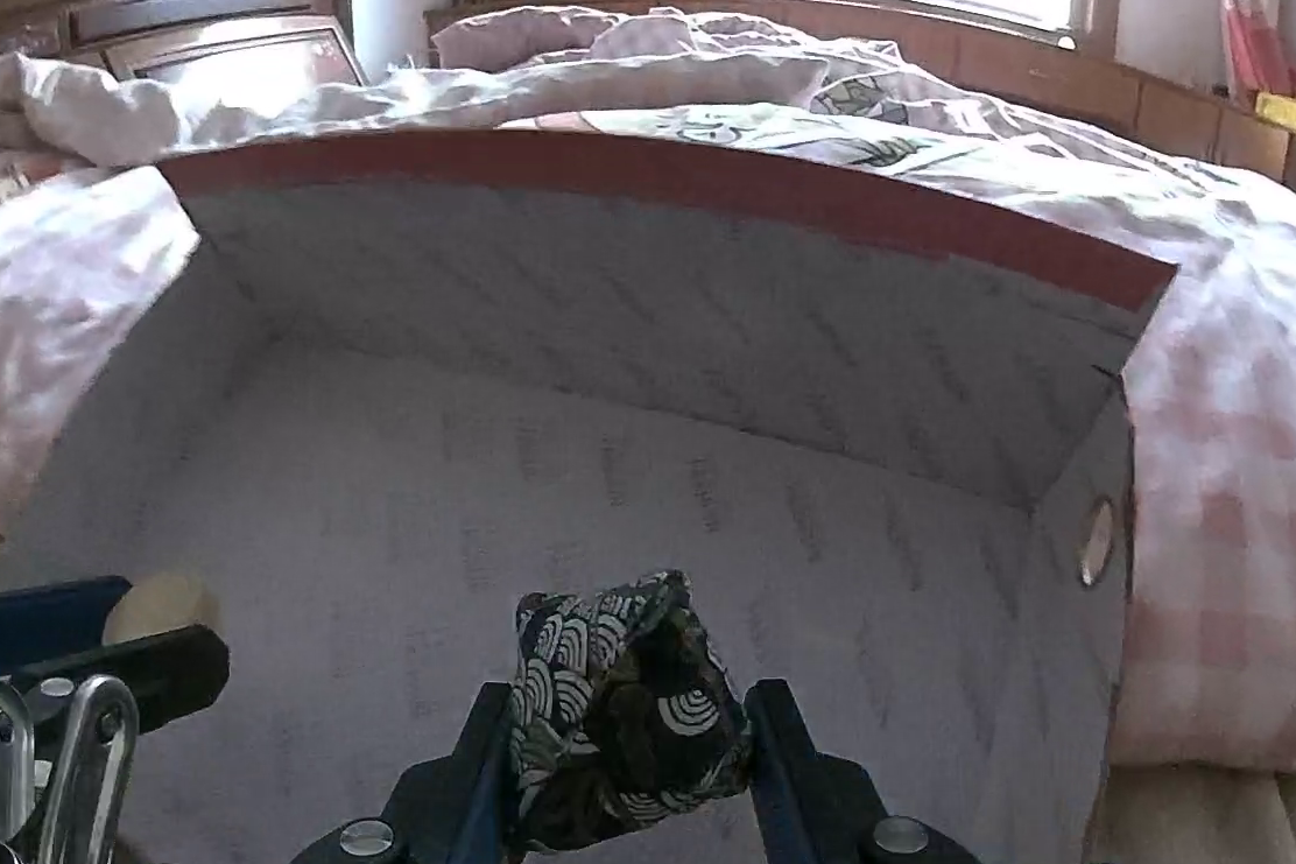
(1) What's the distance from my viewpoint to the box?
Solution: ~0.181 m
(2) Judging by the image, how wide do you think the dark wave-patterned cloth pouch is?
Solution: ~0.033 m
